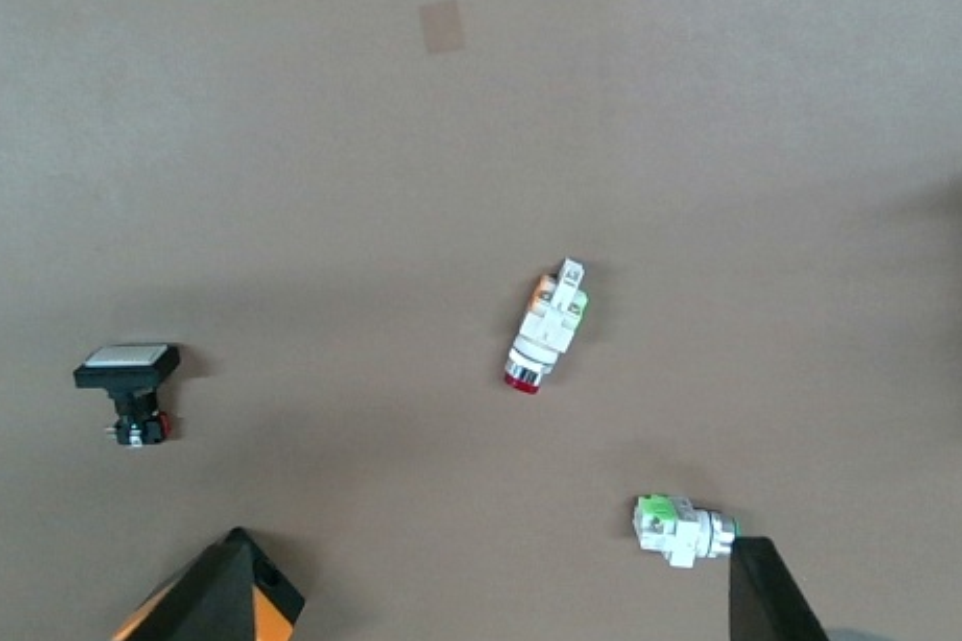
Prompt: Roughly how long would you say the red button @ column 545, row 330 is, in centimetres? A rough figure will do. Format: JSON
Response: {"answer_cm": 8}

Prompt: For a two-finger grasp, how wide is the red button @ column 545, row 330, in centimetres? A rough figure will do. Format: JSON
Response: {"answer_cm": 3}

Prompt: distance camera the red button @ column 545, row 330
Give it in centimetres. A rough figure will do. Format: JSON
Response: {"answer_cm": 47}

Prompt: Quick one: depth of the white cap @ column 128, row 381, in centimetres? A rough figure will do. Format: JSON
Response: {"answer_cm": 47}

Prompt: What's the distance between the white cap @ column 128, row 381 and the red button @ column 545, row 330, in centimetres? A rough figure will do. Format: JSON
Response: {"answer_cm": 25}

